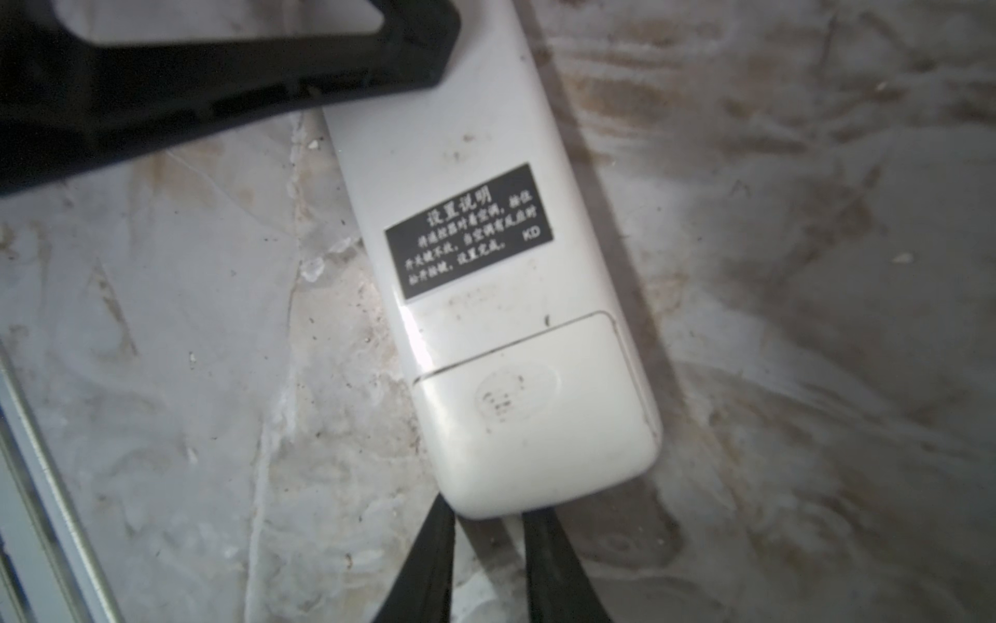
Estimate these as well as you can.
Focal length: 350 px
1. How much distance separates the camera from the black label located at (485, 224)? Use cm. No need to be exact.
8 cm
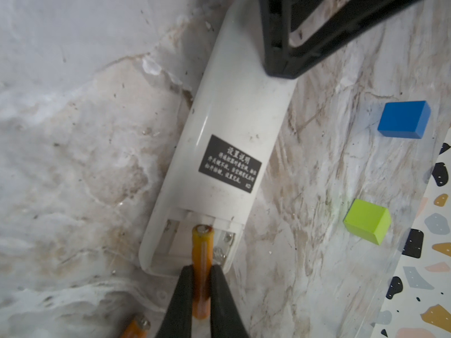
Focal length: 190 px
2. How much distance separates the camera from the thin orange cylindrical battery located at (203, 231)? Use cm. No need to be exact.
9 cm
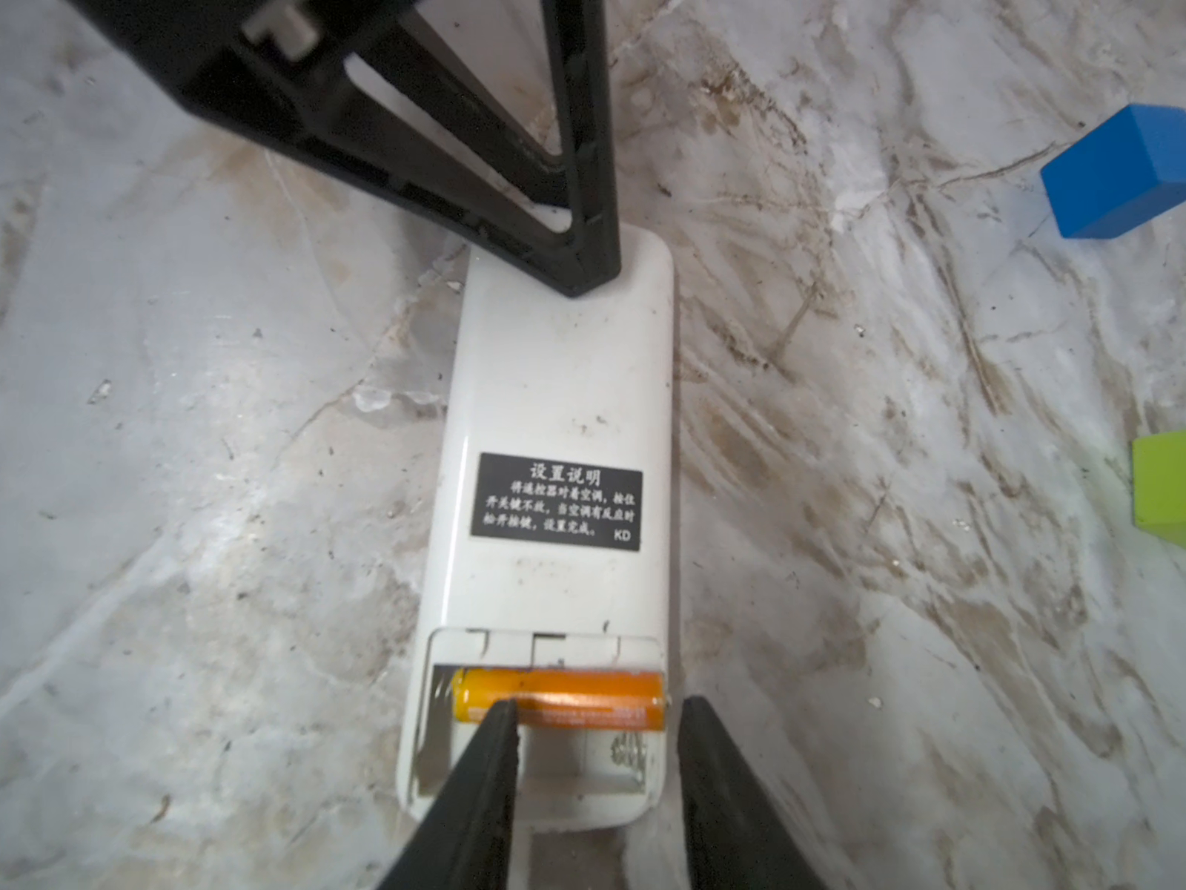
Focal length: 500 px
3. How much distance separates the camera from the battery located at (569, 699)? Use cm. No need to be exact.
10 cm
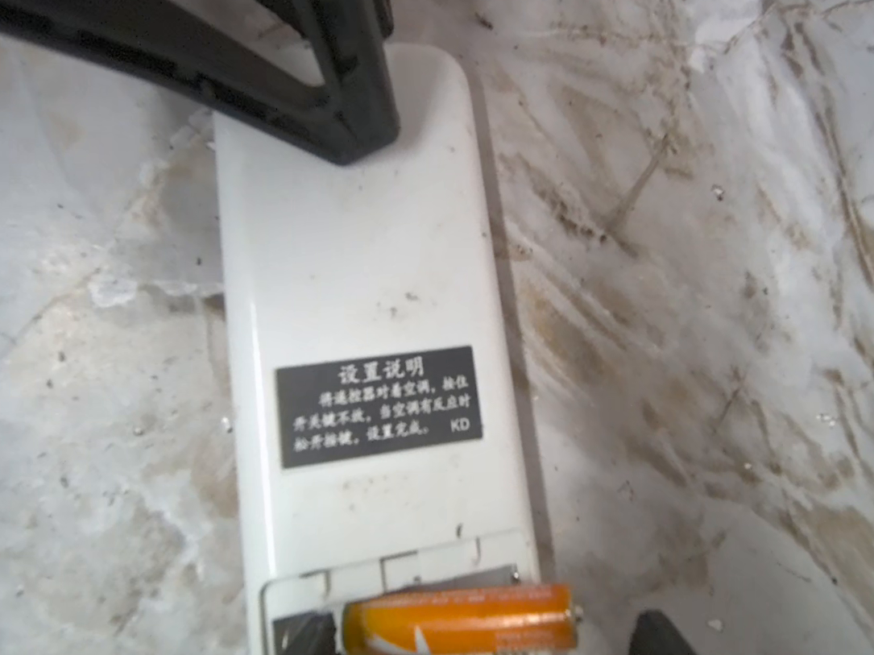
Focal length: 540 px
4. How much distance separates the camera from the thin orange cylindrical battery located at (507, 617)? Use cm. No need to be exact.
9 cm
